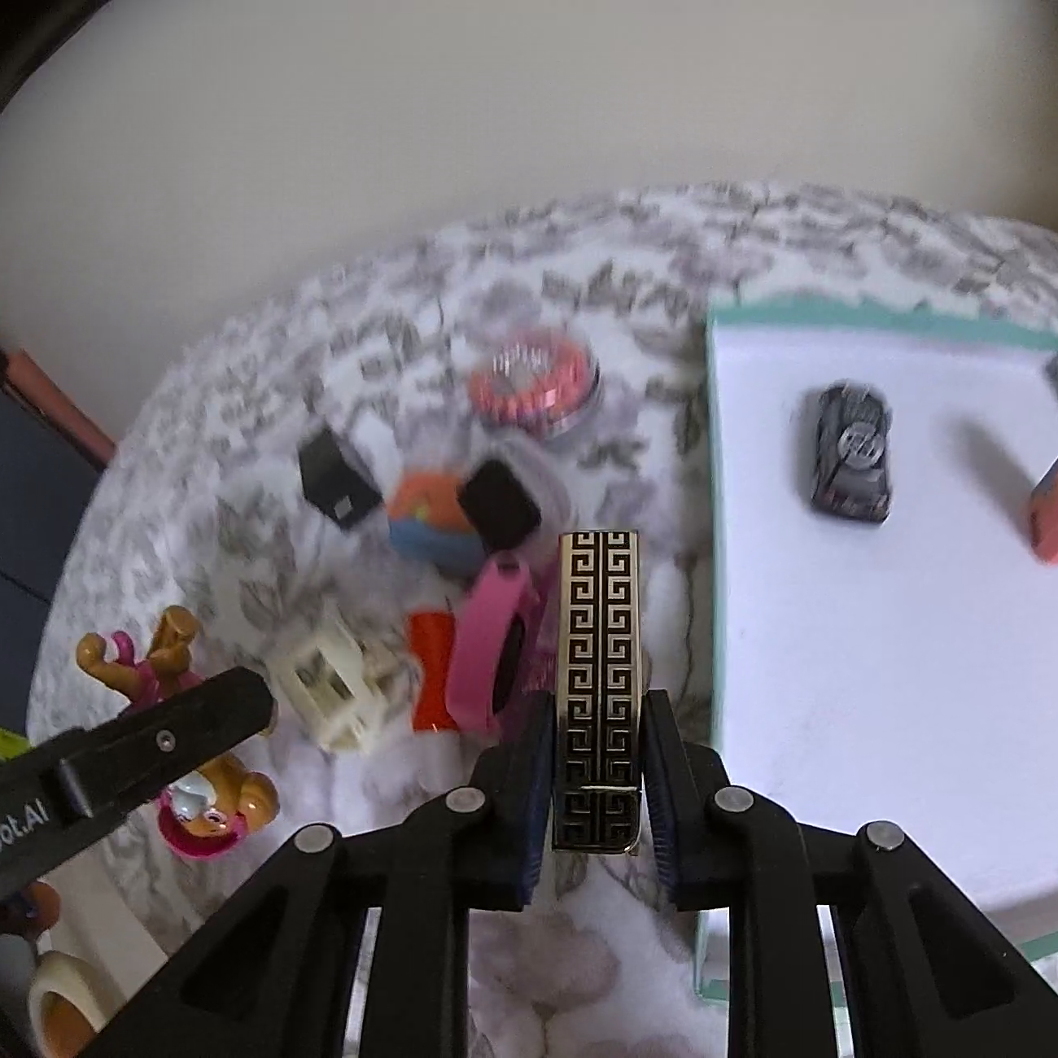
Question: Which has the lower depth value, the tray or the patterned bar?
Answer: The patterned bar

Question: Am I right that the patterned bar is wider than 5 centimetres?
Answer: Nope

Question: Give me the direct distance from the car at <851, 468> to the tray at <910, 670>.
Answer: 8.1 centimetres

